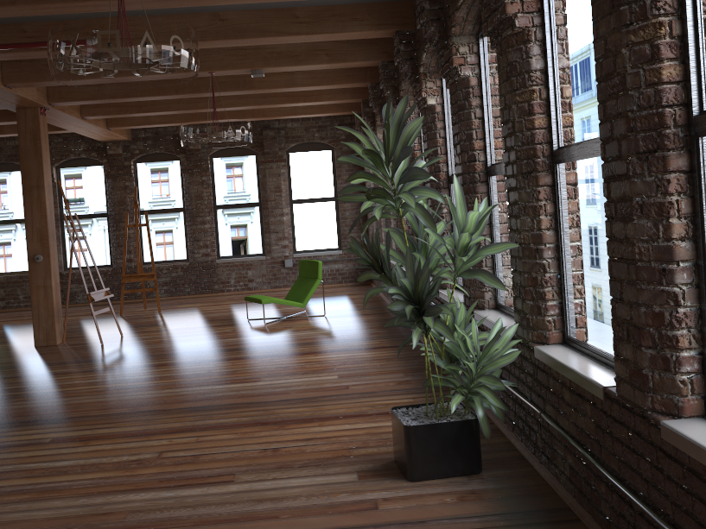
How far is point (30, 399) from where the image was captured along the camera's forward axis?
685 cm

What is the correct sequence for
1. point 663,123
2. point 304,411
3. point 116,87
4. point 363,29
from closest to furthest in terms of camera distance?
point 663,123, point 116,87, point 304,411, point 363,29

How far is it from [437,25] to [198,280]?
1009 centimetres

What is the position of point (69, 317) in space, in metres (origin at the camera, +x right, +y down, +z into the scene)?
(-4.79, 0.89, 12.94)

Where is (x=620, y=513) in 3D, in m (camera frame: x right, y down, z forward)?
(1.08, 1.01, 3.18)

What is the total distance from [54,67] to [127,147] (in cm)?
1097

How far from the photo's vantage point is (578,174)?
376 centimetres

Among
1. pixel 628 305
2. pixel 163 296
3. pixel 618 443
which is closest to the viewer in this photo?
pixel 628 305

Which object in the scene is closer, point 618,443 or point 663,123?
point 663,123

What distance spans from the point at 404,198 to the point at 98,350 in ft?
21.0

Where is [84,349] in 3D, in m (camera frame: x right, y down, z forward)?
(-3.29, 1.04, 9.40)

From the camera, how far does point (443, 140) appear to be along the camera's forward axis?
22.9 ft

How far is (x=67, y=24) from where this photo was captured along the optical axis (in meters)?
3.81

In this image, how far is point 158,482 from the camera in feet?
14.7

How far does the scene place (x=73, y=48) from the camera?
380 cm

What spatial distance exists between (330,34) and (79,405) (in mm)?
3958

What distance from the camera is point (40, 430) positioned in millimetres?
5807

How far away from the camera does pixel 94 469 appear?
480 cm

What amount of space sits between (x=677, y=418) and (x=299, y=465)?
246 centimetres

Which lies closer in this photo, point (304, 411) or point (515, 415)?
point (515, 415)

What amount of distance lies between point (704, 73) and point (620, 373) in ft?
3.85

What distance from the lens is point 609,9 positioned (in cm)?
280

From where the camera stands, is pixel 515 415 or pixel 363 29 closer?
pixel 515 415
